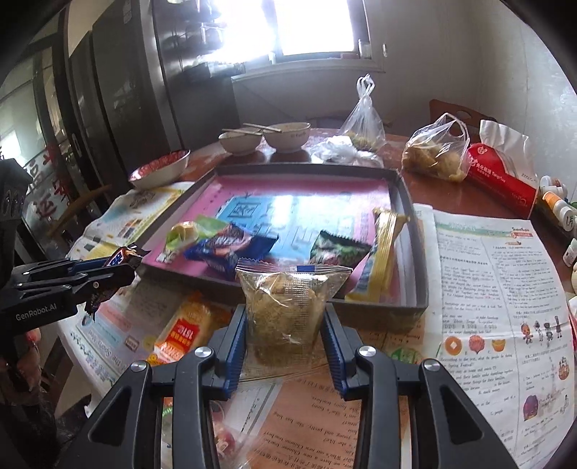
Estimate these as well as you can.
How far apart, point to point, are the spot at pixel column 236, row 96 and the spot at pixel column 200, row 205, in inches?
The distance is about 49.2 inches.

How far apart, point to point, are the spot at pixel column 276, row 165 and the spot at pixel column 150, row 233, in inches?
The distance is about 8.4 inches.

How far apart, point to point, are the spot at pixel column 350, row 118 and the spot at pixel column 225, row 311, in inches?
The distance is about 19.0 inches.

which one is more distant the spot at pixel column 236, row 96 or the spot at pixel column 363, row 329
The spot at pixel column 236, row 96 is the more distant one.

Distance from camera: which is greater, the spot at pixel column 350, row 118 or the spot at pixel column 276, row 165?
The spot at pixel column 350, row 118 is farther.

